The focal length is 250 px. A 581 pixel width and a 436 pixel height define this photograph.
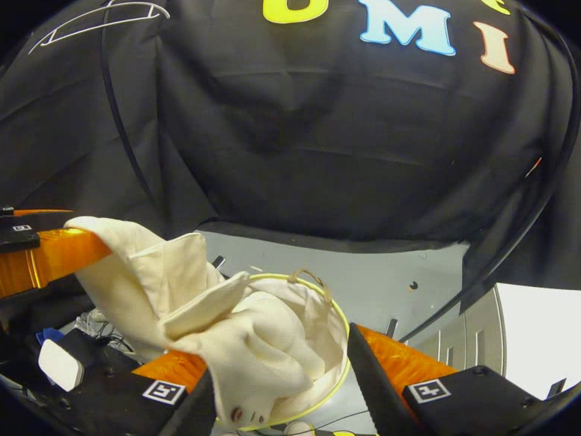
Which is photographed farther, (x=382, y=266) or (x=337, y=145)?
(x=382, y=266)

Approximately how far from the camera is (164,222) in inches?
48.38

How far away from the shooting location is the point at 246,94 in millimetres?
800

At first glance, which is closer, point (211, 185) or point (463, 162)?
point (463, 162)

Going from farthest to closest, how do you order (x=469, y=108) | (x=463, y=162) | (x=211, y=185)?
(x=211, y=185) > (x=463, y=162) > (x=469, y=108)

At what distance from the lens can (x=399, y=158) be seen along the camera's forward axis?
2.809 ft

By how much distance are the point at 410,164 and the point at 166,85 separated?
3.538ft

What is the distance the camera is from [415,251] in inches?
47.64

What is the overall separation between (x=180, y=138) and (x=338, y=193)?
2.492 ft

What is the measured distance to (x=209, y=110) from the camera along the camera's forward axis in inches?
33.98

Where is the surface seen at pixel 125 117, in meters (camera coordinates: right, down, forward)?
(-0.745, -0.524, 0.804)

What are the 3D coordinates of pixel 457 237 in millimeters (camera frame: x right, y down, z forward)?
(919, 108, 1092)

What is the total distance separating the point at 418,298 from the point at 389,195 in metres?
0.650

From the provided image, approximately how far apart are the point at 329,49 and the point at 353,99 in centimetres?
24.1

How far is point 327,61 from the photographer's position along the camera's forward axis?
678mm

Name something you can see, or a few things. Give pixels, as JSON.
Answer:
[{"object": "hamper", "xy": [337, 328]}, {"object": "cloth", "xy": [247, 344]}]

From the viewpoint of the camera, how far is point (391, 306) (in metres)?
1.070

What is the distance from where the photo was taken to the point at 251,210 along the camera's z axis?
3.956 ft
